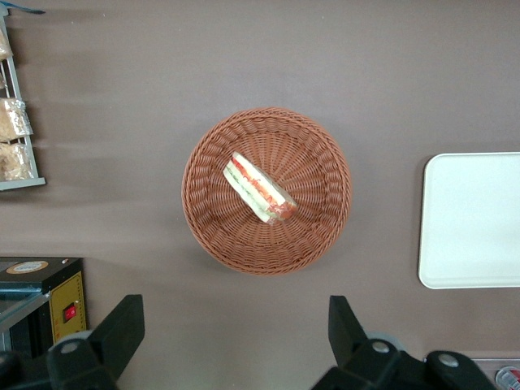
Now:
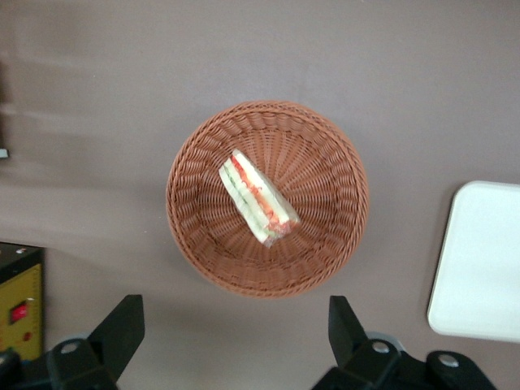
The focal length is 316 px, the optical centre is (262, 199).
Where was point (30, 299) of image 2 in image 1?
[76, 301]
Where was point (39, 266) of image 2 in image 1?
[80, 273]
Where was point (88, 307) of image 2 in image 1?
hidden
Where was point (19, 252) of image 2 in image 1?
[63, 262]
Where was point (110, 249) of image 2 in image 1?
[138, 252]
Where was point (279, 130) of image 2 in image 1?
[268, 132]
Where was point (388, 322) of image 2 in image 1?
[386, 285]
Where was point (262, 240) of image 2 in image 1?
[265, 221]
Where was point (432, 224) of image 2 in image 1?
[410, 195]
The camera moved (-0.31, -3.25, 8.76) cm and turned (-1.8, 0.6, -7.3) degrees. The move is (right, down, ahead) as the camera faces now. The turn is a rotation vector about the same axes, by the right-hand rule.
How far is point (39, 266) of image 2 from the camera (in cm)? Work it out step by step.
Same point in image 1: (80, 273)
Lens distortion: small
With the camera's turn undone = (80, 273) rotated by (1.8, -0.6, 7.3) degrees = (69, 239)
Parallax in x = 69 - 39 = 30 px
Pixels from centre = 69 - 262 = -193 px
Depth = (focal length · move right - pixels from centre · move ahead) / parallax = (316 · (-0.31) - (-193) · 8.76) / 30 = (-97.96 - (-1690.68)) / 30 = 1592.72 / 30 = 53.1 cm
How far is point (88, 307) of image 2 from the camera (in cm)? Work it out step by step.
Same point in image 1: hidden, so can't triangulate
Depth by eye ≈ 55.1 cm
